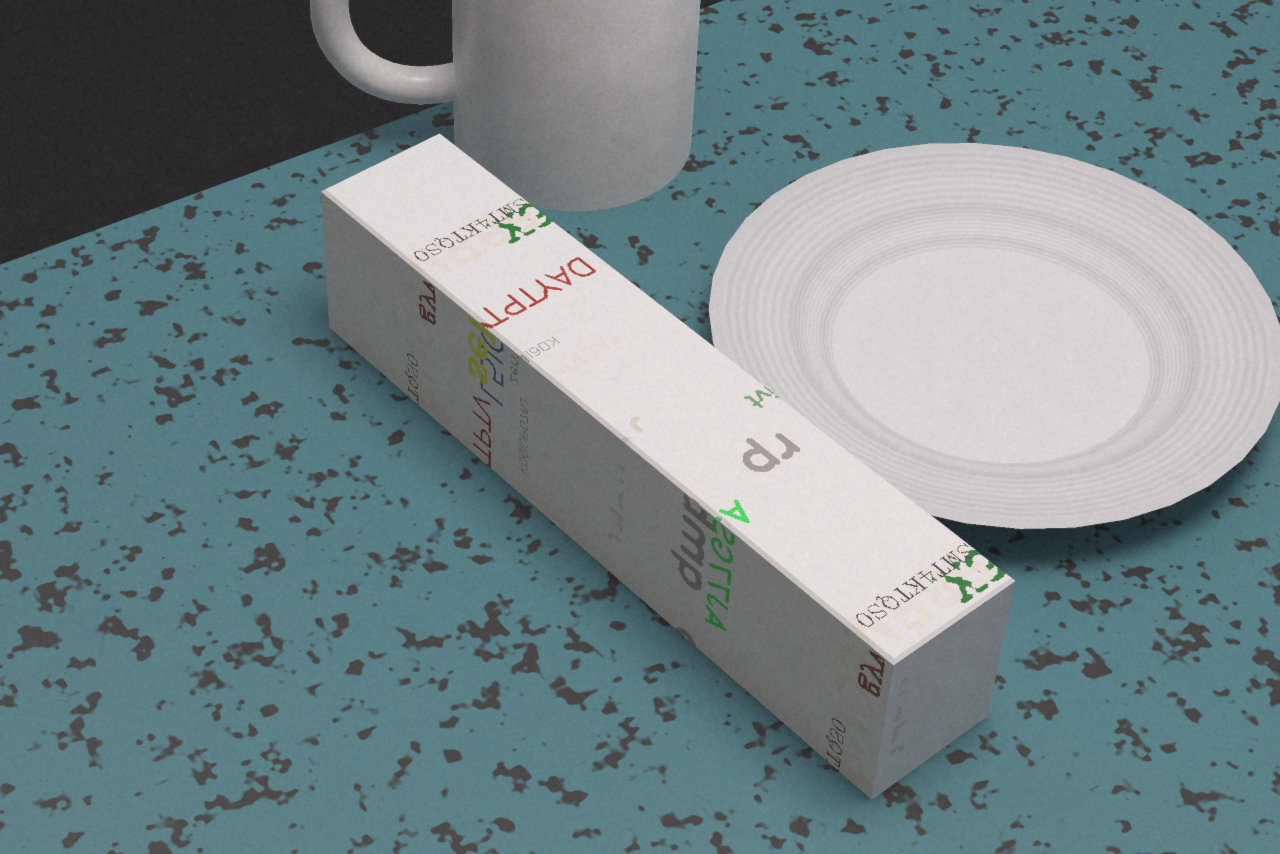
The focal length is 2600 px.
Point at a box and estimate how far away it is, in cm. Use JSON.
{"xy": [668, 463], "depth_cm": 55.8}
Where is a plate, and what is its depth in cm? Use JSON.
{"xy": [1003, 331], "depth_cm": 65.5}
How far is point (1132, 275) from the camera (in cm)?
66.6
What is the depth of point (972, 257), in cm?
67.5
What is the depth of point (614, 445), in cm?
56.7
